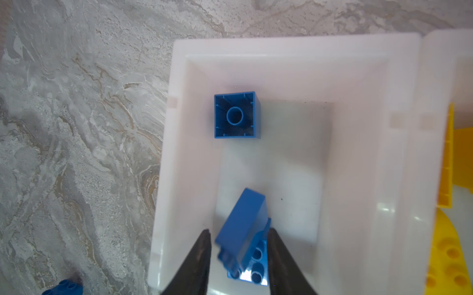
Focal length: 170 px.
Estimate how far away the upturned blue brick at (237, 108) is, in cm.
12.0
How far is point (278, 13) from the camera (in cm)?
16.1
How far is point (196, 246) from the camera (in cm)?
7.8
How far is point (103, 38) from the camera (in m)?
0.22
